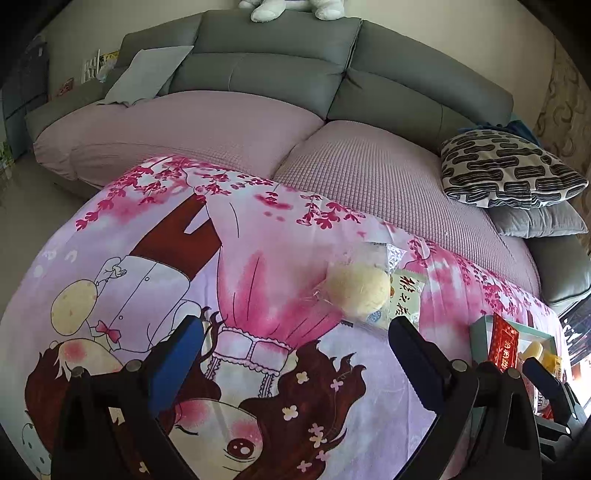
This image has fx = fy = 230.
i need the depth for pixel (269, 321)
Use m. Tell me briefly.

Pixel (269, 321) sits 0.186 metres from the camera.

How far is pixel (197, 365) from where the picture was taken in m? Tell me briefly.

In camera coordinates, pixel (197, 365) has a depth of 0.150 metres.

Of pixel (224, 217) and pixel (451, 365), which one is farther from the camera? Tell me briefly.

Of the pair pixel (451, 365) and pixel (224, 217), the one farther out is pixel (224, 217).

Could you estimate how far pixel (416, 335) is from the camera in m? Tell me briefly.

From where the picture was taken, pixel (416, 335) is about 0.085 metres away.

Now find how far pixel (137, 218) is from pixel (269, 321). Use m. Tell me briefly.

Going straight from pixel (269, 321) to pixel (137, 218) covers 0.191 metres.

Tell me if pixel (280, 243) is beyond 0.6 metres from the camera. Write 1 for yes and 0 for no.

0

